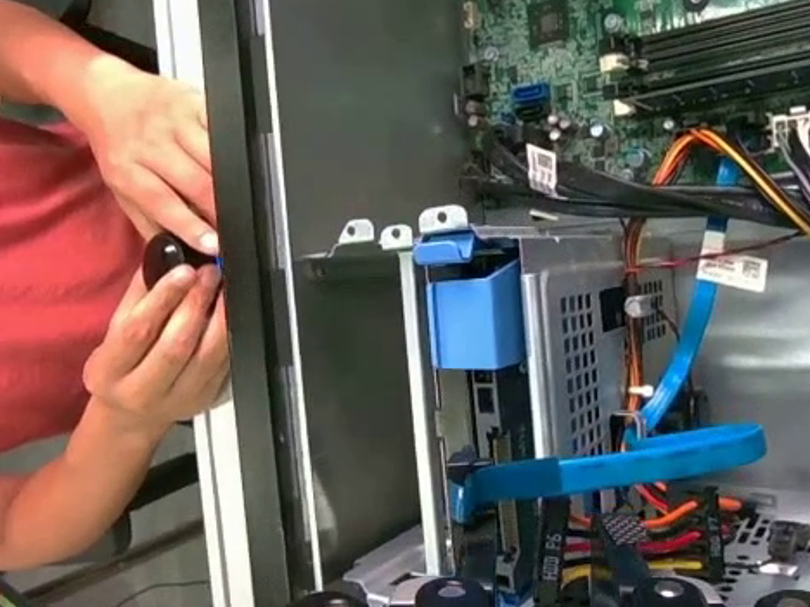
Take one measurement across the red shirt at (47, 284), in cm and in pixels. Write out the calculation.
Physical size ≈ 31.1 cm
Edge pixels: (47, 132), (47, 436)
Apparent size = 436 - 132 = 304 px
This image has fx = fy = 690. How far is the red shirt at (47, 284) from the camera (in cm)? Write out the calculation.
Distance = focal length × physical size / apparent size = 690 × 31.1 / 304 = 70.6 cm
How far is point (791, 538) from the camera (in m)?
0.27
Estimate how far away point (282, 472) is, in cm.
22.5
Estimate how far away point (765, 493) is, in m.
0.31
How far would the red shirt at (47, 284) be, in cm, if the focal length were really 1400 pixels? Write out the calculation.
Distance = focal length × physical size / apparent size = 1400 × 31.1 / 304 = 143.2 cm
